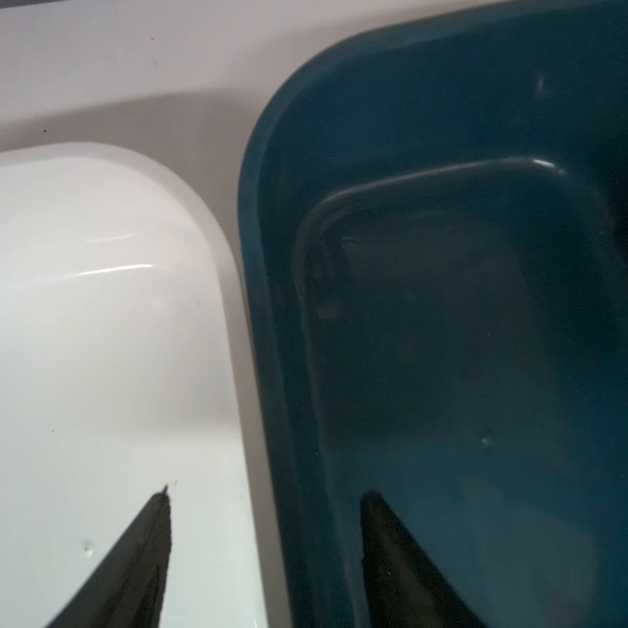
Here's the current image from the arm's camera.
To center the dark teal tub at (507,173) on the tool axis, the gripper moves 0.103 m to the right and 0.068 m up.
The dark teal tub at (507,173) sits 0.155 m from the gripper's fingertips.
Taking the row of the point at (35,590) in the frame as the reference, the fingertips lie above it.
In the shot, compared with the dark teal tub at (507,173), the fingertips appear lower.
